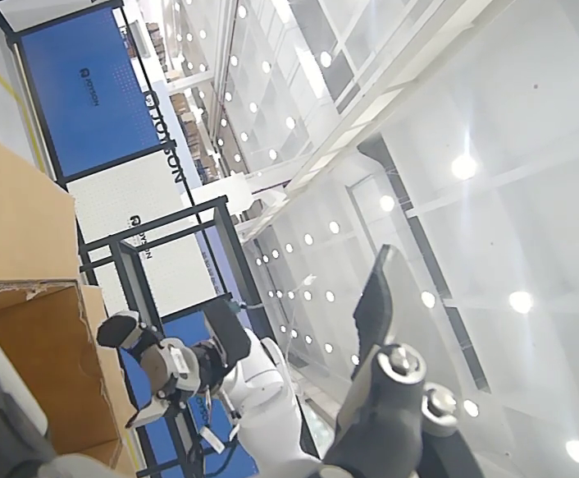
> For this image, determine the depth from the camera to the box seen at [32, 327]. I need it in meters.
0.484 m
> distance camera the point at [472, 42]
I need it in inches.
186.9 in
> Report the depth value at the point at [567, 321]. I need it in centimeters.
478.0 cm
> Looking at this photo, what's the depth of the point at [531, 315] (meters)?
4.975 m
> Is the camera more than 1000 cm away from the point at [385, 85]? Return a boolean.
false
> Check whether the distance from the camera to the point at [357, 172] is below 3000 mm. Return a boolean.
false
